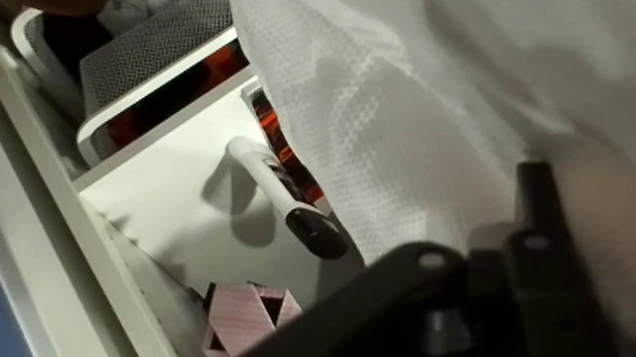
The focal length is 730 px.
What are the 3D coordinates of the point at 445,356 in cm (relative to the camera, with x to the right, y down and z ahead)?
(2.1, 3.0, 12.3)

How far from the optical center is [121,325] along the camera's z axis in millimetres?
584

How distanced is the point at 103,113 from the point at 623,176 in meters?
0.623

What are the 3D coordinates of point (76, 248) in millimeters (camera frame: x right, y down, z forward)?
(-190, 55, 626)

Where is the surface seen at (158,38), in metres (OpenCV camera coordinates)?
(-0.160, -0.144, 0.766)

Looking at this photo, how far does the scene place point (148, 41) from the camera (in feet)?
2.514

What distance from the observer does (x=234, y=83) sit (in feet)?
2.208

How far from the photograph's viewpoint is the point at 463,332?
0.403 feet

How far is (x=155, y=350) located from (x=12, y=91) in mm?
318

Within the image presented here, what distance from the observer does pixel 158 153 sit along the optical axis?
2.201 ft

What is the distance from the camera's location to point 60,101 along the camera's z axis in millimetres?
816

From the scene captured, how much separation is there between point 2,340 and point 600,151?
37.6 centimetres

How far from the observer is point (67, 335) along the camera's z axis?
0.488 meters

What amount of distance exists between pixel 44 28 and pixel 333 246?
43.3cm

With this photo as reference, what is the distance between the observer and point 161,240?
746 mm

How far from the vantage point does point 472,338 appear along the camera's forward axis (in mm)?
123

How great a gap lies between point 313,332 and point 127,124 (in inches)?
25.28

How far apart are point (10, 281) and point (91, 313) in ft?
0.343
